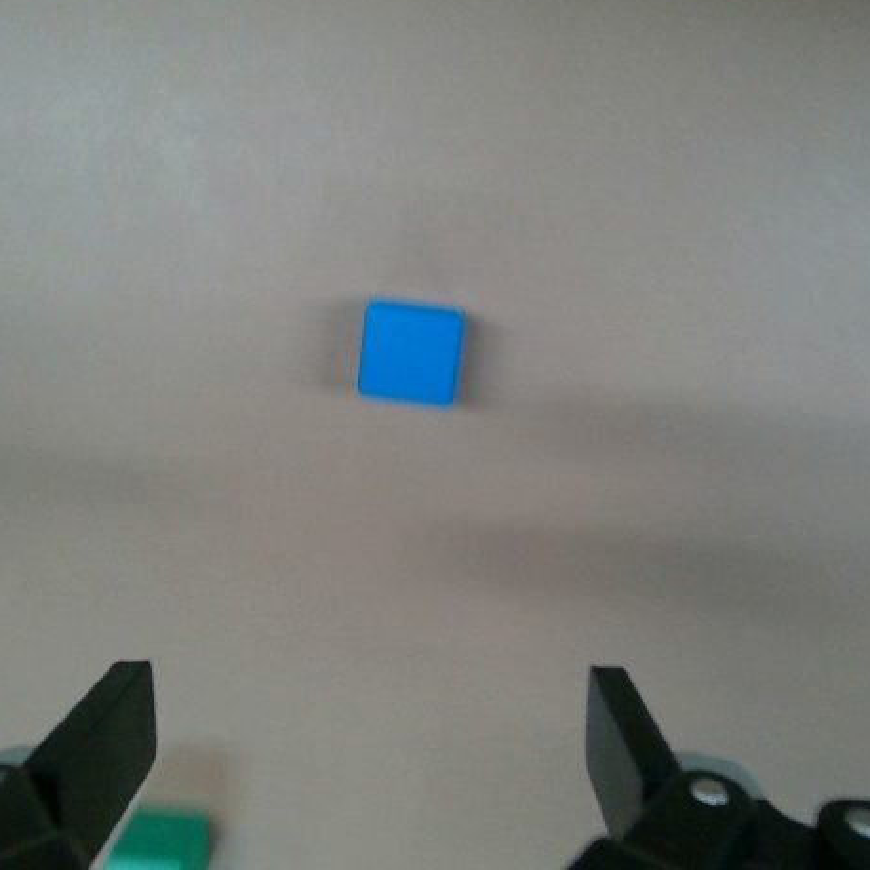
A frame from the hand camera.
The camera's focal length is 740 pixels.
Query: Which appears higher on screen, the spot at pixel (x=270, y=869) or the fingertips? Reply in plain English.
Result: The fingertips are higher in the image.
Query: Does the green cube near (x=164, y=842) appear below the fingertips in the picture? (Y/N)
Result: Y.
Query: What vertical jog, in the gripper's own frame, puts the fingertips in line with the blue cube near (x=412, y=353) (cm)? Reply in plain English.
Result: About 6.7 cm up.
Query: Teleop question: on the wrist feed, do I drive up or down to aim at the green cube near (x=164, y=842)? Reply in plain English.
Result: Looks like down.
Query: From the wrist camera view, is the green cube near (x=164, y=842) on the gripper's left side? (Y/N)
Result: Y
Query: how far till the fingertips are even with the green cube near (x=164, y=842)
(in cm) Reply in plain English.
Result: 28.3 cm ahead.
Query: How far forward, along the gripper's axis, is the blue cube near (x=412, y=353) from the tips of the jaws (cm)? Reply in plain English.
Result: About 21.5 cm, forward only.
